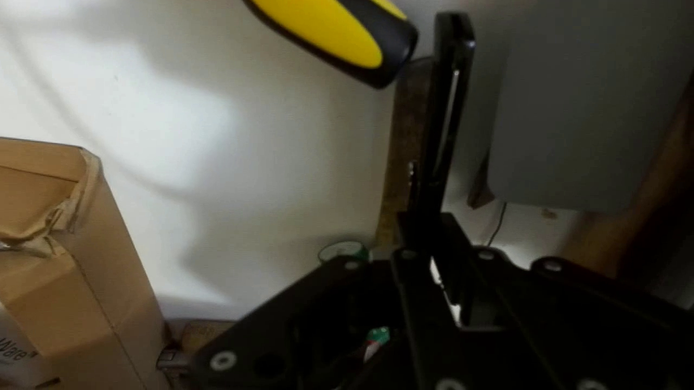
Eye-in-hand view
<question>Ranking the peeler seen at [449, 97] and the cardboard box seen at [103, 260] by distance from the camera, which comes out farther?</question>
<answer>the cardboard box</answer>
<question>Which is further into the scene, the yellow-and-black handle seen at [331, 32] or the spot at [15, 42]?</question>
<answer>the spot at [15, 42]</answer>
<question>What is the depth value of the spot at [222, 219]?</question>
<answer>about 20.8 cm</answer>
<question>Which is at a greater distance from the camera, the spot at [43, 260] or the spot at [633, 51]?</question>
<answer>the spot at [43, 260]</answer>
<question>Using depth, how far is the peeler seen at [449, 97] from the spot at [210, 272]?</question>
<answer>about 18.2 cm</answer>
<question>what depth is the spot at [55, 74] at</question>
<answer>about 16.6 cm</answer>
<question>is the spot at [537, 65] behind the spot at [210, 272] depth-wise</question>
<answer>no</answer>
